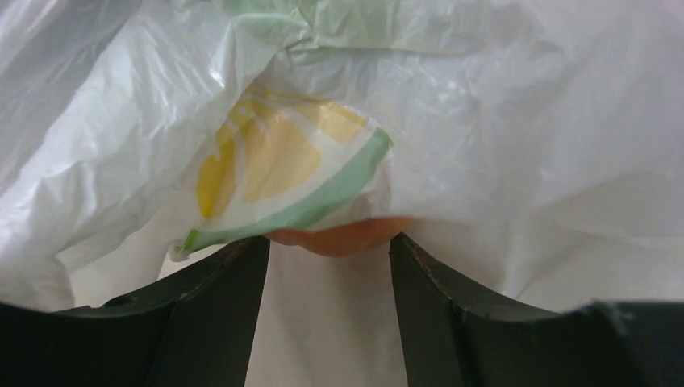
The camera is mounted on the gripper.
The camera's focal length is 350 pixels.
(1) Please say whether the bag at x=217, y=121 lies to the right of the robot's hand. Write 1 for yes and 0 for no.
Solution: 0
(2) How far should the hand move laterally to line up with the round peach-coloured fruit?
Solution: right: 0.4 cm
